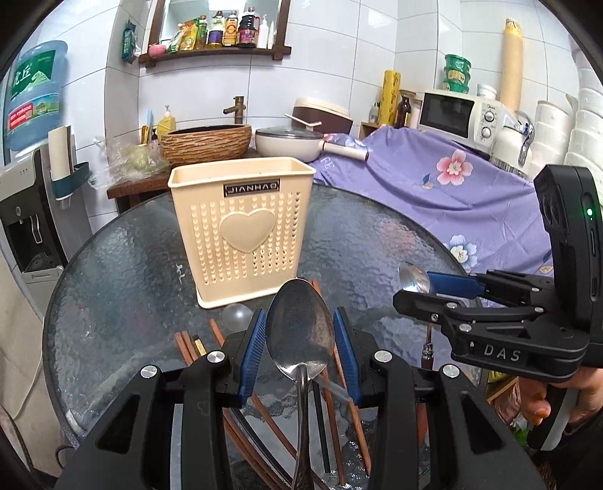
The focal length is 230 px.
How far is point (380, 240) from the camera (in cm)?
43.8
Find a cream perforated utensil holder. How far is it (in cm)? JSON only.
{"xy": [241, 230], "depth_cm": 22.1}
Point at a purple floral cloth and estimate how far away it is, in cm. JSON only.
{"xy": [433, 189], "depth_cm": 75.3}
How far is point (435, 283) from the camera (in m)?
0.175
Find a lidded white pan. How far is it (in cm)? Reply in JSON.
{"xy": [290, 141], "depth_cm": 77.1}
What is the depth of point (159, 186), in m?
0.684
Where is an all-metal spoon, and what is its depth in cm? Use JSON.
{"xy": [300, 332], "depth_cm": 11.6}
